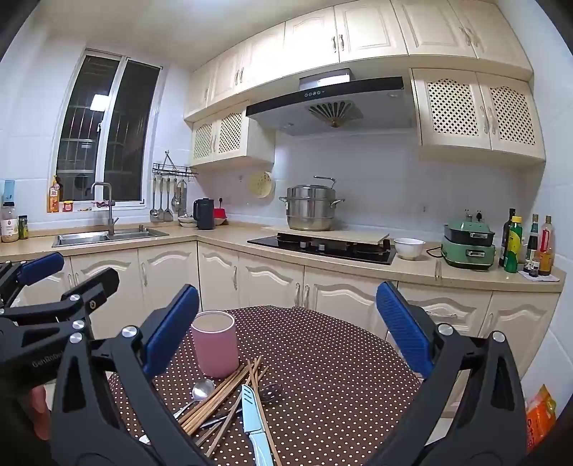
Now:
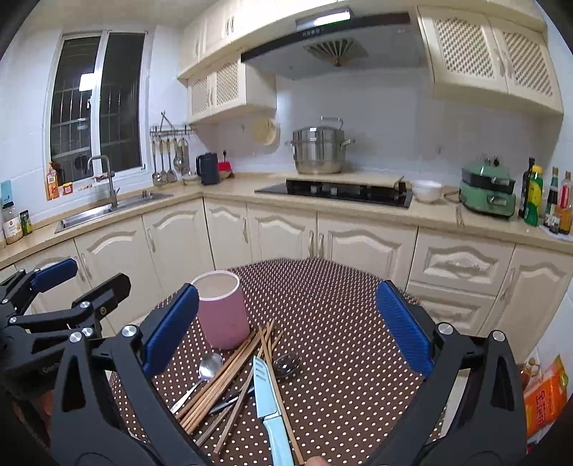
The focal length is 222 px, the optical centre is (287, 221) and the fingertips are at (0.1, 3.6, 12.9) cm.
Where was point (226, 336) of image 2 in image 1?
[217, 367]
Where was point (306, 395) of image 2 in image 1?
[287, 418]
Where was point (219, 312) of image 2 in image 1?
[213, 345]
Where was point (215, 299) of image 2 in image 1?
[211, 333]
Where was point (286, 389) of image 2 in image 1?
[270, 412]
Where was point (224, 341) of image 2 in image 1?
[215, 370]
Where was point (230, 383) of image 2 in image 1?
[220, 405]
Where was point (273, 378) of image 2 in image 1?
[259, 402]
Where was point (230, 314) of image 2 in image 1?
[223, 347]
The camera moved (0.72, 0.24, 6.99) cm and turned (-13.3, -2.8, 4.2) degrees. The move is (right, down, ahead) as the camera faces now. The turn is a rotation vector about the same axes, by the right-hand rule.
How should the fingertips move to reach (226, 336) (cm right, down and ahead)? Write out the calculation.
Same point in image 1: (217, 367)
Lens distortion: too large to triangulate
Depth by eye ≈ 30.9 cm
Right of the camera ≈ -9.8 cm
Down from the camera ≈ 18.4 cm
From the fingertips = (right, down, depth) - fingertips = (-9.8, 18.4, 30.9) - (0.1, 3.6, 12.9) = (-9.9, 14.8, 18.0) cm
Between the fingers? no
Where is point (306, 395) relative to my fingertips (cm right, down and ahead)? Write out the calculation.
Same point in image 1: (287, 418)
Lens distortion: too large to triangulate
Depth by eye ≈ 22.9 cm
Right of the camera ≈ 2.5 cm
Down from the camera ≈ 23.5 cm
From the fingertips = (right, down, depth) - fingertips = (2.5, 23.5, 22.9) - (0.1, 3.6, 12.9) = (2.4, 19.9, 10.0) cm
Between the fingers? no
